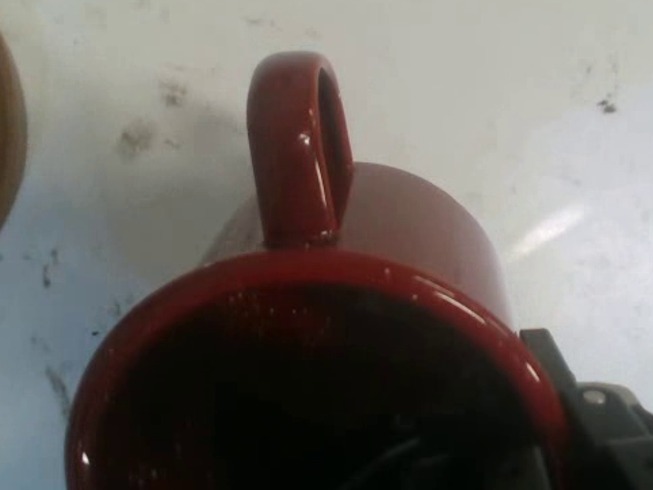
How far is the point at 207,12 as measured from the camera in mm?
291

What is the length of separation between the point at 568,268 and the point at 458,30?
0.312ft

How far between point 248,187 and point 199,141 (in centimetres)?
2.3

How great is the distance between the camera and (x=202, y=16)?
0.291 metres

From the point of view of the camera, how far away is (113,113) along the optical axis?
0.954 feet

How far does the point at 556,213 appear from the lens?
11.60 inches

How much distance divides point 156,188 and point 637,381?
0.611 feet

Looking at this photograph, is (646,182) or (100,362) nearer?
(100,362)

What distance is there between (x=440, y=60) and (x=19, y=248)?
0.162 m

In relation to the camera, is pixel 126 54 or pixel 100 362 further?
pixel 126 54

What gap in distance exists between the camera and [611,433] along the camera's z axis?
0.126 m

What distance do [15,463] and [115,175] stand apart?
10.5cm

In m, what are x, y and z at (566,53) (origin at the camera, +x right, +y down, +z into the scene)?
(0.087, -0.070, 0.295)

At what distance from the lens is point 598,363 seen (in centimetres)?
29.5

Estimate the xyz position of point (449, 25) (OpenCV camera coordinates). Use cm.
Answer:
(4.4, -7.9, 29.4)

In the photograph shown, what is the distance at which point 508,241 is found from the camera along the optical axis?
294 mm

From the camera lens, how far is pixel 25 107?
0.945ft

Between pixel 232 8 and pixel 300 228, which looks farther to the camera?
pixel 232 8

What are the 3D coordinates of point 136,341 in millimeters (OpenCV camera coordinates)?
(-31, 16, 137)

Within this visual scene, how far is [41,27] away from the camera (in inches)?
11.43

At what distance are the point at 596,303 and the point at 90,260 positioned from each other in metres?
0.181
